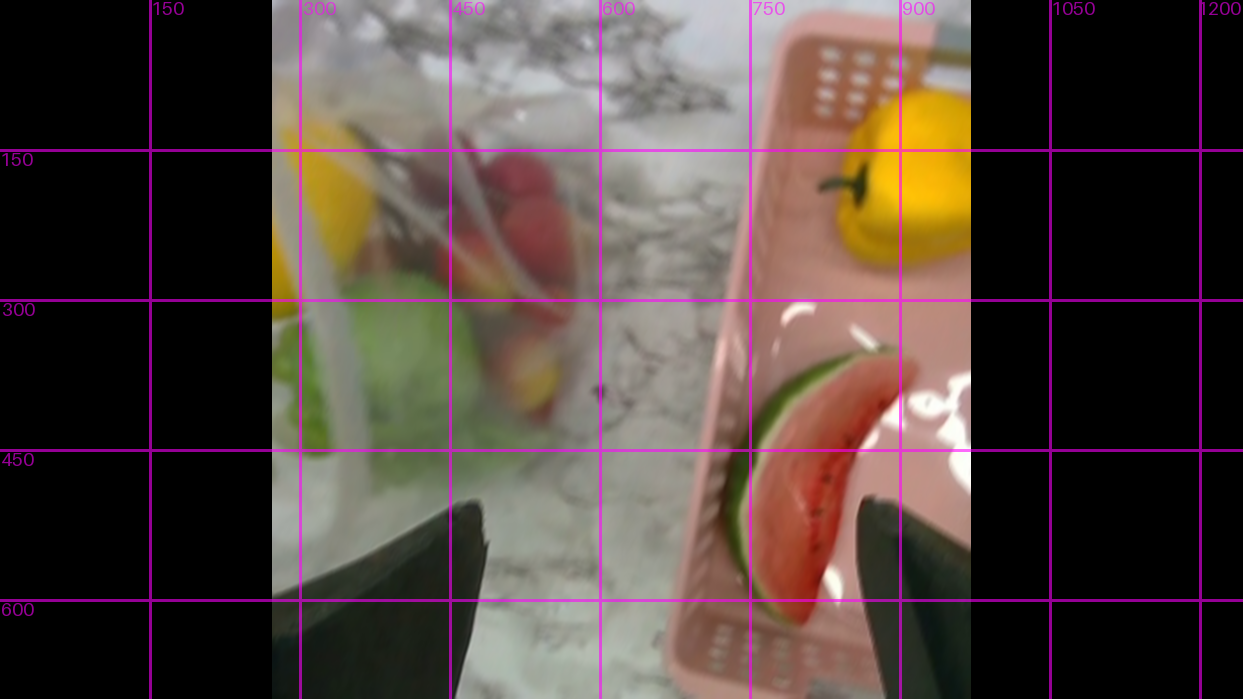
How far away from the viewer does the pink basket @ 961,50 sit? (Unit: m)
0.283 m.
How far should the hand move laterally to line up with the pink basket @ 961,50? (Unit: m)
Right: 0.114 m.
